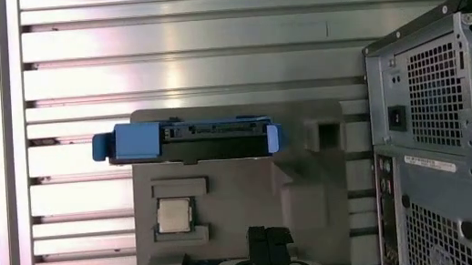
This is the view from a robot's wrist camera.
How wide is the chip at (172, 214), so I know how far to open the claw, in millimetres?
35
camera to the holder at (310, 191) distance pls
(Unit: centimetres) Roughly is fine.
37
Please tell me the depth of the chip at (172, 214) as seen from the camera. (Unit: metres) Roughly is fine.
0.36
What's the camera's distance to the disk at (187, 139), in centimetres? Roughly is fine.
22
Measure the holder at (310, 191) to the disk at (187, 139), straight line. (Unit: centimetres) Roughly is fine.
19
